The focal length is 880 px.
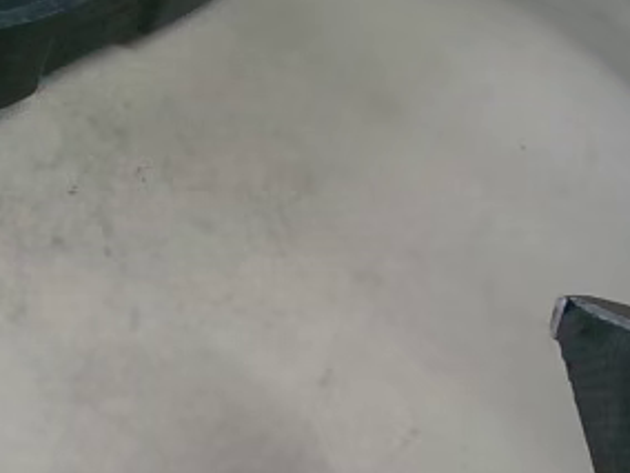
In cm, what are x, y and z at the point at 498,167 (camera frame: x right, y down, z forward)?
(4.1, -1.5, 21.0)

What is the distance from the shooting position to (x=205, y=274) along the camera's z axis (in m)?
0.160

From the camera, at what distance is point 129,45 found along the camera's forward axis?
18.9cm

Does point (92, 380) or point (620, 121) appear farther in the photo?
point (620, 121)

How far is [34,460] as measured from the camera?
126mm

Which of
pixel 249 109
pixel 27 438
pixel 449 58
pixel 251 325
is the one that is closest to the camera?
pixel 27 438

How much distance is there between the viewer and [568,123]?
0.758 ft

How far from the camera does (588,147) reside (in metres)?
0.228

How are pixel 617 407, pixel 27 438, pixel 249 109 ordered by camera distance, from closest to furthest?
pixel 617 407 → pixel 27 438 → pixel 249 109

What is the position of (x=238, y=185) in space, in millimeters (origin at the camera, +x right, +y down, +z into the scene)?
(-16, -10, 177)

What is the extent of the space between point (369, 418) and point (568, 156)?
0.323ft

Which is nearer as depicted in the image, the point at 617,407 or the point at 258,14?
the point at 617,407

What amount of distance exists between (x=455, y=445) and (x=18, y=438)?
0.249 feet

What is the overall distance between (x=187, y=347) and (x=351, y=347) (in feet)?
0.103

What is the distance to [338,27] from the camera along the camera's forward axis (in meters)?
0.221

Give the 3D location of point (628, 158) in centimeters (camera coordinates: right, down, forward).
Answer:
(7.6, -1.9, 23.1)

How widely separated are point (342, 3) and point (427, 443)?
118 mm

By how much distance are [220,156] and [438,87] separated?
66 mm

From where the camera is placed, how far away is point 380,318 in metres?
0.170

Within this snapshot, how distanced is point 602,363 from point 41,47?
0.114m

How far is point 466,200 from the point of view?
0.654 feet

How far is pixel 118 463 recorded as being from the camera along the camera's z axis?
131 mm

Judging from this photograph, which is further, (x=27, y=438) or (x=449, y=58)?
(x=449, y=58)
